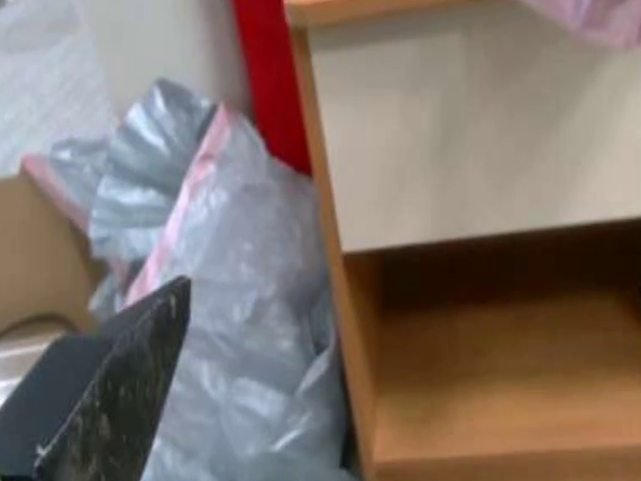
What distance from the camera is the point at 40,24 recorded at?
273.6 cm

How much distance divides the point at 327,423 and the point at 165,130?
1.479ft

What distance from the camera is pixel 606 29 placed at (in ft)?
0.90

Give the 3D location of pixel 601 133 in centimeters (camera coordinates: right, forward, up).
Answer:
(20.6, 39.0, 5.9)

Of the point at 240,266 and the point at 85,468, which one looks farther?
the point at 240,266

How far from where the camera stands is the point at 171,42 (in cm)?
99.9

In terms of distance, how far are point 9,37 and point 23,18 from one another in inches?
11.89

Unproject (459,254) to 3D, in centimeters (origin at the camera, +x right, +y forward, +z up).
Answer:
(20.1, 77.7, -1.5)

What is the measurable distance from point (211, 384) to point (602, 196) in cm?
38.8

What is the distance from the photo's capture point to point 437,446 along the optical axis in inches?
22.35

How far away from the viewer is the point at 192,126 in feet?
2.89

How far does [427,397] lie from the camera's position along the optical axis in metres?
0.61

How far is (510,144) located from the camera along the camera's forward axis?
404mm

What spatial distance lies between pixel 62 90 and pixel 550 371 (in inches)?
72.11

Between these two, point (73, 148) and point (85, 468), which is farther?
point (73, 148)

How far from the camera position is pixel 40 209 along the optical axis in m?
0.87

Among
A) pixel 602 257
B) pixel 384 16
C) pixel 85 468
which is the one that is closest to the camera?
pixel 85 468

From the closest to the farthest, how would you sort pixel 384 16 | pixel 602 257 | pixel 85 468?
pixel 85 468 → pixel 384 16 → pixel 602 257

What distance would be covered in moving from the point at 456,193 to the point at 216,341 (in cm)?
27.2

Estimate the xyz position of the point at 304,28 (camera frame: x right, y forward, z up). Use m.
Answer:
(-0.010, 0.390, 0.110)

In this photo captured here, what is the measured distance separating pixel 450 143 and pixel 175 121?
55.9 centimetres

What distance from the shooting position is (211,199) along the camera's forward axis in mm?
608

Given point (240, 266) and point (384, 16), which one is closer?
point (384, 16)
